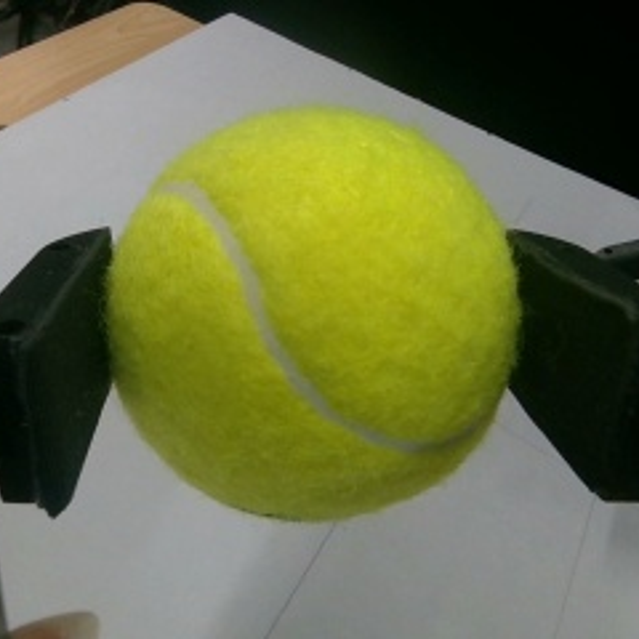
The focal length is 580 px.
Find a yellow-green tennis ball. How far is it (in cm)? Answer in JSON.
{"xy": [312, 304], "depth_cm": 7.8}
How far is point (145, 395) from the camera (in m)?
0.09
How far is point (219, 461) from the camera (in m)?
0.09
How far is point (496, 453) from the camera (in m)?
0.27
